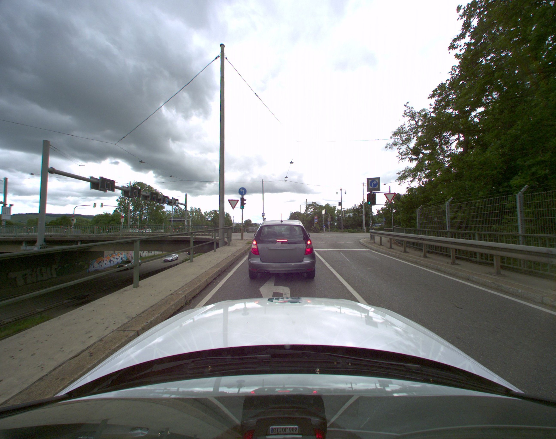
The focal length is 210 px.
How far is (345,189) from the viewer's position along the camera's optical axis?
29.5 metres

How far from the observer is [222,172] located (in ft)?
39.0

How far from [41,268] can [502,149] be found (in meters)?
48.3

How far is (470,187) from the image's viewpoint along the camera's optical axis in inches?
367

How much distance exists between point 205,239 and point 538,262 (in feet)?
54.5

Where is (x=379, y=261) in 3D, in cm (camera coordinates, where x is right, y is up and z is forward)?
(368, -158, 779)

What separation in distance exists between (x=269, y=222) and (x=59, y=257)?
42.8 m

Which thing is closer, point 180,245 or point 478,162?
point 478,162

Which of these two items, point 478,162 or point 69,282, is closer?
point 478,162

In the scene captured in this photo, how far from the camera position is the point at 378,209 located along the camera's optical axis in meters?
52.2

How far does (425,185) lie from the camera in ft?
54.2

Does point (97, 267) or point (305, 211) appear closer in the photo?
point (97, 267)

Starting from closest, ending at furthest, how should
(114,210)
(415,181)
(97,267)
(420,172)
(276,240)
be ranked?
(276,240), (420,172), (415,181), (97,267), (114,210)

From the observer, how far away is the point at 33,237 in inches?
747

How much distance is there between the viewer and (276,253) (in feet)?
17.0

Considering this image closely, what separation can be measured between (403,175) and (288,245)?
18428 mm

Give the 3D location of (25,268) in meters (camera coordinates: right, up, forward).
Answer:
(-33.59, -6.46, 27.27)

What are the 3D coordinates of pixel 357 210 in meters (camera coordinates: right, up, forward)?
(18.67, 1.96, 51.42)

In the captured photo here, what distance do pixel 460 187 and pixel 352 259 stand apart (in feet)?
22.3

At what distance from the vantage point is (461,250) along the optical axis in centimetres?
728

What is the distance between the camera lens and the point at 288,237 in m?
5.26

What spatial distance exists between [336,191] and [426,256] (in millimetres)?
22263

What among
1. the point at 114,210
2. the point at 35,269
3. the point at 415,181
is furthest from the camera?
the point at 114,210
